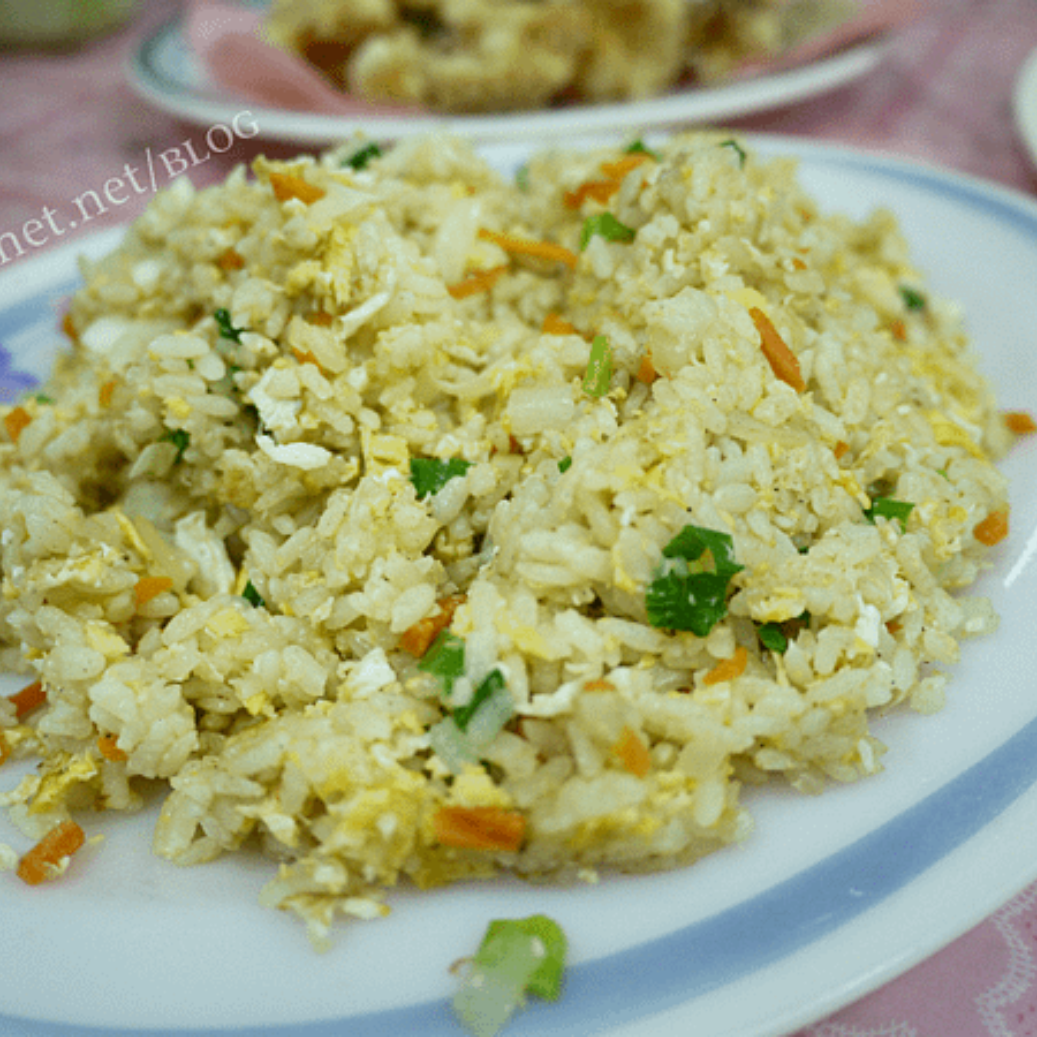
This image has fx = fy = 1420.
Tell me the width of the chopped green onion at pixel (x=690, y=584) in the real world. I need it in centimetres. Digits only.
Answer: 1.2
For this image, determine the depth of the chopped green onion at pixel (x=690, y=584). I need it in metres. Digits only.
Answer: 0.229
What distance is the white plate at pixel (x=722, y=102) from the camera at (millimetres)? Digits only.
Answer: 438
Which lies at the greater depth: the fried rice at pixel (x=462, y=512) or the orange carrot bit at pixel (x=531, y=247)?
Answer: orange carrot bit
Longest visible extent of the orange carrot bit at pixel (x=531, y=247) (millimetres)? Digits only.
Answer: 21
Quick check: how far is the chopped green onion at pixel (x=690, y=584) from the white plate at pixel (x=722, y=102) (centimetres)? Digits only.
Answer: 25.4
